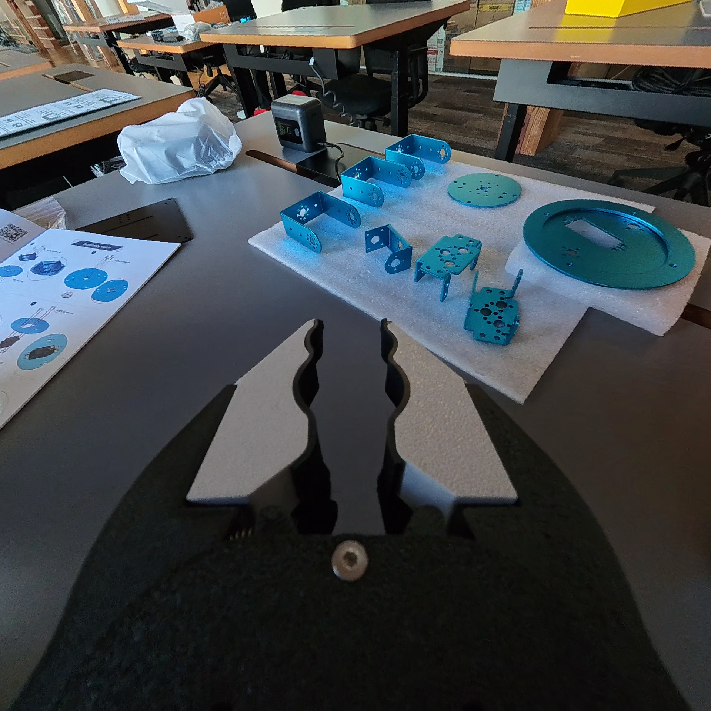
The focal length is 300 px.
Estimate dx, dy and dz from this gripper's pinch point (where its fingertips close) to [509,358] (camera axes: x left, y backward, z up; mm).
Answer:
(-109, -58, -17)

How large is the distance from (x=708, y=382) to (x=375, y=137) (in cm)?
51.6

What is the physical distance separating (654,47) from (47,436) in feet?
3.83

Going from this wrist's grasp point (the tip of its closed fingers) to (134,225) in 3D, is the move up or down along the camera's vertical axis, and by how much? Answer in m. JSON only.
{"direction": "up", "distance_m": 0.153}

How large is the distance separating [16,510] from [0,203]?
1.01 meters

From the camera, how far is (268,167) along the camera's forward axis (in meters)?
0.46

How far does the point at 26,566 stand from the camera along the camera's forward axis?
0.17 metres

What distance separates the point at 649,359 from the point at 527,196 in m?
0.22

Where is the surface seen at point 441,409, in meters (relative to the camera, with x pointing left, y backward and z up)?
(-0.025, -0.085, -0.015)

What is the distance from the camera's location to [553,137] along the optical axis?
2096mm

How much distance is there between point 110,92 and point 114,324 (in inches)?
44.12

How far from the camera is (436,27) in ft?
4.30

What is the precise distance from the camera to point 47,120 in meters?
0.76

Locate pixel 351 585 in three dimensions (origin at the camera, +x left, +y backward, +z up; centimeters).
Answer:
(0.1, -4.7, -3.6)

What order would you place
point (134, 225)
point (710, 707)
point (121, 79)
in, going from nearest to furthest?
point (710, 707)
point (134, 225)
point (121, 79)

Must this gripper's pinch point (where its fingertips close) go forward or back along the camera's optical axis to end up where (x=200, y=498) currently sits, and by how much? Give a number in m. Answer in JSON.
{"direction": "back", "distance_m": 0.089}

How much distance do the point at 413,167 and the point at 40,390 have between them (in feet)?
1.44

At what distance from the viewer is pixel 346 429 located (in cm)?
19.5

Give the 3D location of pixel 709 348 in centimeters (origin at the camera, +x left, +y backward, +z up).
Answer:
(-24.1, -20.3, 0.5)

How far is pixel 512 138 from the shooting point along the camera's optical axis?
3.895 ft

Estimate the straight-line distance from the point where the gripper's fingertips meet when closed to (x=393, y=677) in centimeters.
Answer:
12.7

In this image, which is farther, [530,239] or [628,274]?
[530,239]

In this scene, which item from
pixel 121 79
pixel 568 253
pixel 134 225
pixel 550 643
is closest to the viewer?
pixel 550 643

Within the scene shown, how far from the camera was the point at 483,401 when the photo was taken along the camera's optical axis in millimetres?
88

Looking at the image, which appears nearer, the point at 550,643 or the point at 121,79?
the point at 550,643

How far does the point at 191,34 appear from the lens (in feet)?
6.17

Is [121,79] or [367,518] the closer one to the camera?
[367,518]
